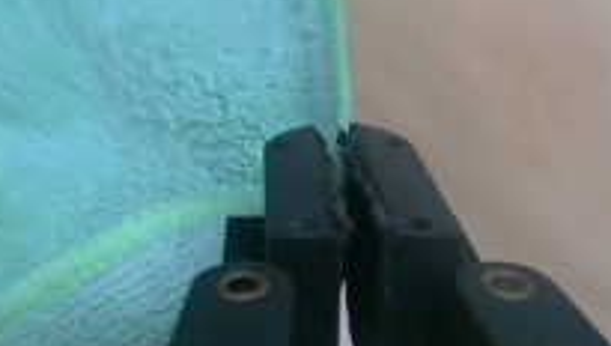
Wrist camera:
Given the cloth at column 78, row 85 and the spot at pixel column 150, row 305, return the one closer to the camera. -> spot at pixel column 150, row 305
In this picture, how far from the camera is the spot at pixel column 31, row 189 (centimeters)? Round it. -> 18
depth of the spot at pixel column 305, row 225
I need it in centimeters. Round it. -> 8
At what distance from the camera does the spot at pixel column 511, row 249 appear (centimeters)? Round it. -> 20
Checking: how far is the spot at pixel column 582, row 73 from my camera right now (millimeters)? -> 235
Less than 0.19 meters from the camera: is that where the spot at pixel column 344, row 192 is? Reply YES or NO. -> YES
